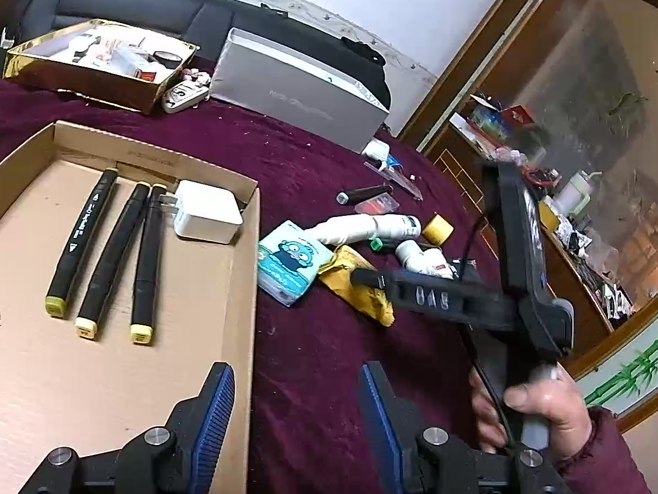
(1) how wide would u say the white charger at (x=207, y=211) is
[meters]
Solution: 0.054 meters
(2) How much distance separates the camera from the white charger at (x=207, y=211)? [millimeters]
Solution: 244 millimeters
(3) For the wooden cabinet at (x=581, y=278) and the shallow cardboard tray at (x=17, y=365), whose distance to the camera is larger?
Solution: the wooden cabinet
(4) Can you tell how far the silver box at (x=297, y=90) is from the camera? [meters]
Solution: 0.451 meters
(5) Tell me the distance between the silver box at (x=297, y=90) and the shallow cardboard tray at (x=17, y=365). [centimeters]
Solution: 49.1 centimeters
